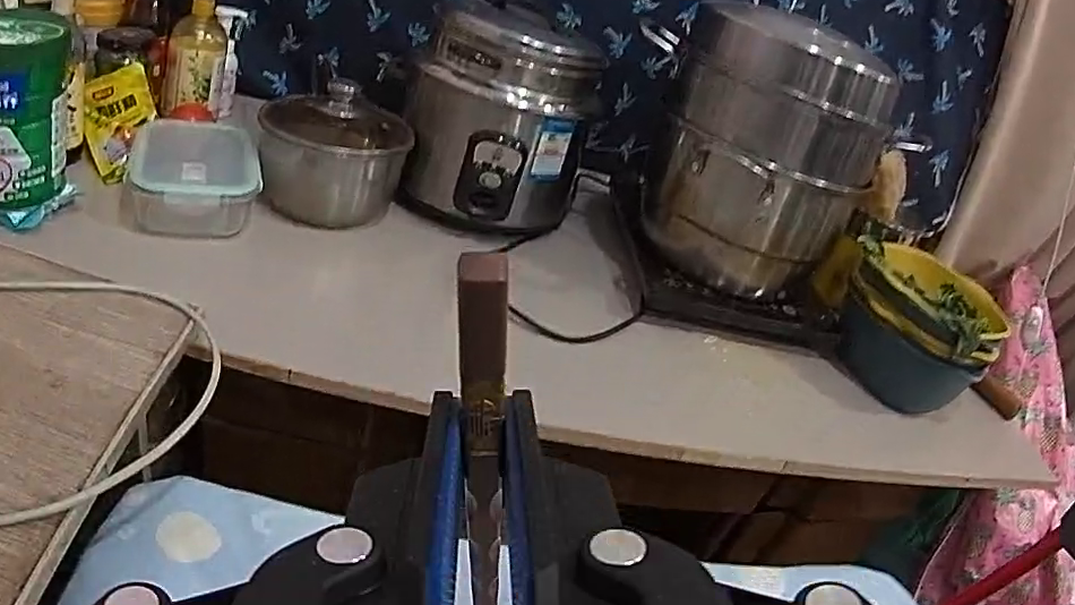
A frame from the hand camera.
Question: Find the steamer and give the pixel. Answer "unknown" if you can't see it.
Answer: (775, 152)

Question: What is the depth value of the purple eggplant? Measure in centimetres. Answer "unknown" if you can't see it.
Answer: unknown

Question: Locate the grey counter and estimate the distance from the camera (centimetres). Answer "unknown" if you can't see it.
Answer: (368, 310), 66.8 cm

Question: Find the rice cooker and give the pixel. Answer "unknown" if you can't see it.
Answer: (504, 118)

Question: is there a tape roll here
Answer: No

Question: Point to a lidded pot, then give the depth in centimetres. Answer "unknown" if you can't see it.
Answer: (334, 158), 75.3 cm

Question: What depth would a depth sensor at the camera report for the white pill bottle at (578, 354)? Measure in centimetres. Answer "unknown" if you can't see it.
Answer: unknown

